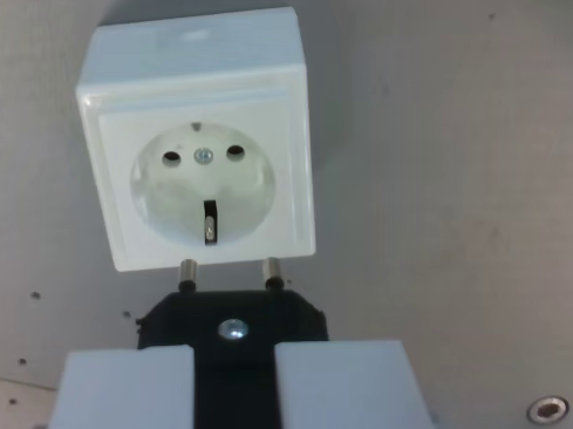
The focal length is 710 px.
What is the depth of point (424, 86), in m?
0.233
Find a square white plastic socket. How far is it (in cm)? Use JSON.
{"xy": [195, 101], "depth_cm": 18.2}
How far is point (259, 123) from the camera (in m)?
0.186
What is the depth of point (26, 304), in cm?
27.7
